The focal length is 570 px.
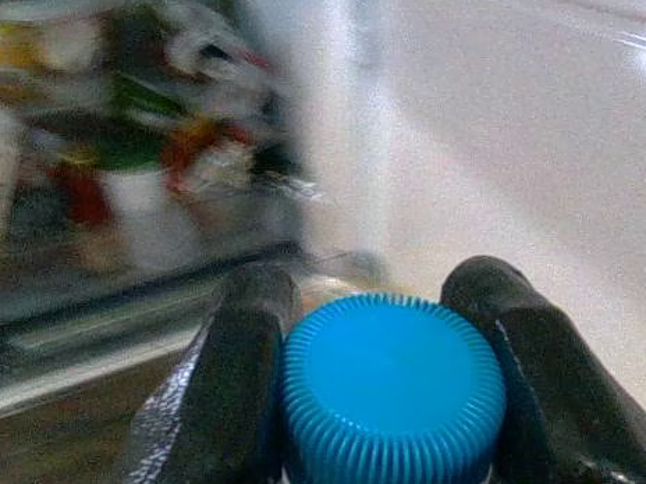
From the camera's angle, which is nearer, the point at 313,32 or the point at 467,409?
the point at 467,409

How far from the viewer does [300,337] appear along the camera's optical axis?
0.249 ft

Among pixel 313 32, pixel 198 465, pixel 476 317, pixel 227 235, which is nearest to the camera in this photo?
pixel 198 465

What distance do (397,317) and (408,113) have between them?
1.476ft

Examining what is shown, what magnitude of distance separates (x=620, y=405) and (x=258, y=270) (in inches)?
2.05

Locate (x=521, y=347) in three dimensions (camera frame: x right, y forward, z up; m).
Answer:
(0.024, 0.069, -0.013)

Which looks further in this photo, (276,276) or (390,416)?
(276,276)

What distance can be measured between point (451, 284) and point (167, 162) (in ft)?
2.15

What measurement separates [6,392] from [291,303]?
2.148 ft

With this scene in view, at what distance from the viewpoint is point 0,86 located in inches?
25.99

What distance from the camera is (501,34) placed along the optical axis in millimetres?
391

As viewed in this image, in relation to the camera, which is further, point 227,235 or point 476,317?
point 227,235

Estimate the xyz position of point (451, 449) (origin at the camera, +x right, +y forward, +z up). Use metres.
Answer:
(0.015, 0.064, -0.023)

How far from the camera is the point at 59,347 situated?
0.68 meters

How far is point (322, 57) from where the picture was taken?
2.012ft

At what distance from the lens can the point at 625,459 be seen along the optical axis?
5.8 centimetres

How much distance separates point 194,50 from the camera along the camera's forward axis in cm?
70.0

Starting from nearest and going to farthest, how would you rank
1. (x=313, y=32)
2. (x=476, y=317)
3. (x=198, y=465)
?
(x=198, y=465), (x=476, y=317), (x=313, y=32)

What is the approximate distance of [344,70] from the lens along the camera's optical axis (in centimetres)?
57.8

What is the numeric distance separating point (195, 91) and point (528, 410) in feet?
2.32

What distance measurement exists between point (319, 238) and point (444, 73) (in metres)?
0.34

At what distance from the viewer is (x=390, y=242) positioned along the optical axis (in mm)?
595

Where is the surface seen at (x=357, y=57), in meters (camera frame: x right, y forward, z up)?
(0.033, 0.546, 0.178)
